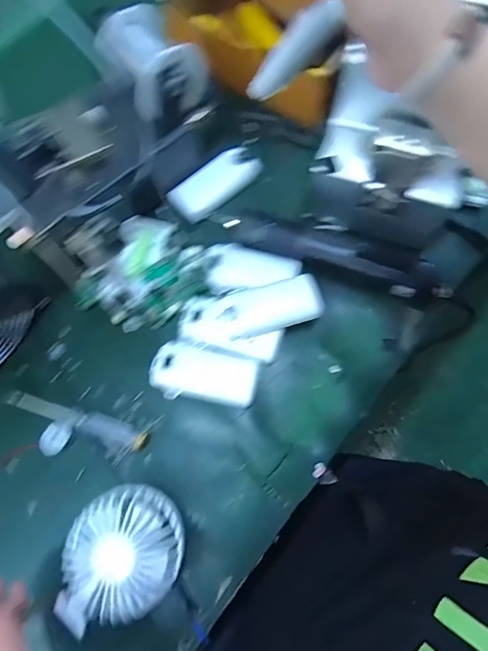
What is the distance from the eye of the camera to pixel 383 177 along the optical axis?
14.59 inches

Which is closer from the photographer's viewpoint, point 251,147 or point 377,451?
point 251,147

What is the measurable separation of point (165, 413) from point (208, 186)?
0.775 ft

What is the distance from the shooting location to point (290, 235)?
0.41 metres

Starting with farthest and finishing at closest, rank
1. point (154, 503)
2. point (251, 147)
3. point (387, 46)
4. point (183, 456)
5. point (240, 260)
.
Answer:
point (251, 147) → point (240, 260) → point (183, 456) → point (154, 503) → point (387, 46)

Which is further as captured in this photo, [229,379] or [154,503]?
[229,379]

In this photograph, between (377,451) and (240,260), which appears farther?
(377,451)

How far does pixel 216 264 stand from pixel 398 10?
24.6 centimetres

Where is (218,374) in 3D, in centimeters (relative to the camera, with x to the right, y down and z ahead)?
(-2.4, 4.5, 38.4)

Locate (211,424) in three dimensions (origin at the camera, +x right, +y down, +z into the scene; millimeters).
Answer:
(-29, 90, 381)

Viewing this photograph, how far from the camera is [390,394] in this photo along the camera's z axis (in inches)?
43.78

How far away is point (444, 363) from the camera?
3.695 ft

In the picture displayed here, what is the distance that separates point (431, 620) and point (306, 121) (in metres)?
0.49

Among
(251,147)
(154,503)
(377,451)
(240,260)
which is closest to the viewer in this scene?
(154,503)

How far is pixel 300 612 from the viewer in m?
0.33

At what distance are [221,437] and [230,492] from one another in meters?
0.05

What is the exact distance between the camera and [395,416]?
1.08 meters

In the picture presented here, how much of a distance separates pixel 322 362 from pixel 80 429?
23.0 centimetres

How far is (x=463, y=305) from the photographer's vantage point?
3.708ft

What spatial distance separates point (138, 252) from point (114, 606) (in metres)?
0.30

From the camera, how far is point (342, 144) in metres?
0.38

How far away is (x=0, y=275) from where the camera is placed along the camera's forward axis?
15.34 inches

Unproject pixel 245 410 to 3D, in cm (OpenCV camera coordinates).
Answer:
(0.1, 7.7, 37.9)
